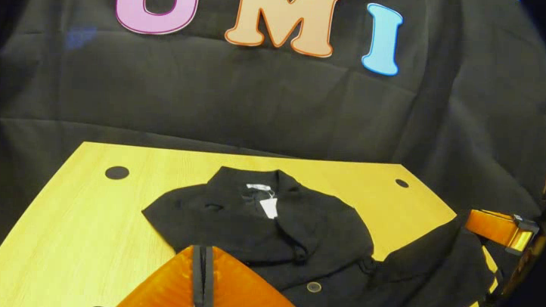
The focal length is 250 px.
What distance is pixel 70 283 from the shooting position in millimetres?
172

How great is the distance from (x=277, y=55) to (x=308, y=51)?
0.339 feet

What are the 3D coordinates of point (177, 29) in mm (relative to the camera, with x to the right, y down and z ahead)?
(-242, -397, 544)

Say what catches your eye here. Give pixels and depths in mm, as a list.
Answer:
- yellow wooden table (63, 234): 231 mm
- black buttoned garment (297, 234): 361 mm

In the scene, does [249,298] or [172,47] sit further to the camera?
[172,47]

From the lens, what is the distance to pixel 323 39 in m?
0.654

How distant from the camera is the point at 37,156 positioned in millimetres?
546

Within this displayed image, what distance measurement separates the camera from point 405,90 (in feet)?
2.621

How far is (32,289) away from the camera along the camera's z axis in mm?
129

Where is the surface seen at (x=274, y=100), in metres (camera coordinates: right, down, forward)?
(0.010, -0.180, 0.716)

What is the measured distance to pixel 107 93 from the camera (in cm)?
56.9

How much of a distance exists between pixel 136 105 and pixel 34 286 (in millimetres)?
621

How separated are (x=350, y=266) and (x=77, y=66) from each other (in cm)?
88.6

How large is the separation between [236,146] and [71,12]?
749 millimetres

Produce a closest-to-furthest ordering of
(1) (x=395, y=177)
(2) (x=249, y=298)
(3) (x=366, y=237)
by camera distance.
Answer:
(2) (x=249, y=298) → (3) (x=366, y=237) → (1) (x=395, y=177)

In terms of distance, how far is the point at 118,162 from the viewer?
0.443 meters

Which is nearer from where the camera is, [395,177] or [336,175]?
[336,175]

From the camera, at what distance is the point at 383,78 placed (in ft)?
2.487
